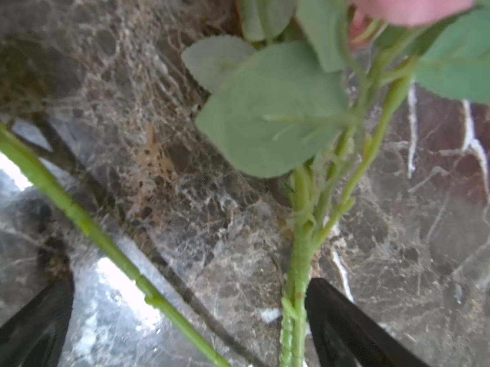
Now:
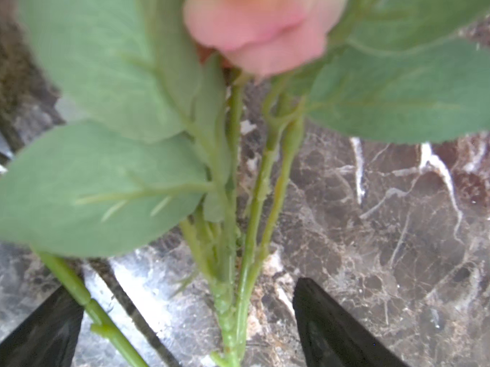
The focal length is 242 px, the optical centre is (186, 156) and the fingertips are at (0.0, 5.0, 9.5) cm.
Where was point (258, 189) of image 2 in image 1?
[341, 149]
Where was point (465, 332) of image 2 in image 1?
[481, 310]
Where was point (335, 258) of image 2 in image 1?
[383, 227]
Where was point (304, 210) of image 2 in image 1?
[364, 179]
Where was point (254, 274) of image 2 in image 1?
[320, 233]
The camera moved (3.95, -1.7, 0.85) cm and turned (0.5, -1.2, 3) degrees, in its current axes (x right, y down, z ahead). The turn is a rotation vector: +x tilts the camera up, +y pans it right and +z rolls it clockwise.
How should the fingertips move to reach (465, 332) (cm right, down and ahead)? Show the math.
In image 1: (481, 310)
Lens distortion: small
Without the rotation = (481, 310) rotated by (-0.5, 1.2, -3) degrees = (504, 301)
Disparity in x = 504 − 465 = 39 px
Pixels from centre = 504 − 186 = 318 px
Depth = (focal length × move right − pixels from centre × move ahead) / disparity = (242 × 3.95 − 318 × 0.85) / 39 = (955.9 − 270.3) / 39 = 685.6 / 39 = 17.6 cm
Right of the camera ≈ 20.5 cm
Down from the camera ≈ 12.1 cm
Offset = (right, down, depth) − fingertips = (20.5, 12.1, 17.6) − (0.0, 5.0, 9.5) = (20.5, 7.1, 8.1) cm
Between the fingers? no
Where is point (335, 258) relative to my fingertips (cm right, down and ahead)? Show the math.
In image 1: (383, 227)
Lens distortion: small
Without the rotation = (383, 227) rotated by (-0.5, 1.2, -3) degrees = (396, 220)
Disparity in x = 396 − 335 = 61 px
Pixels from centre = 396 − 186 = 210 px
Depth = (focal length × move right − pixels from centre × move ahead) / disparity = (242 × 3.95 − 210 × 0.85) / 61 = (955.9 − 178.5) / 61 = 777.4 / 61 = 12.7 cm
Right of the camera ≈ 7.9 cm
Down from the camera ≈ 5.1 cm
Offset = (right, down, depth) − fingertips = (7.9, 5.1, 12.7) − (0.0, 5.0, 9.5) = (7.9, 0.1, 3.2) cm
Between the fingers? no
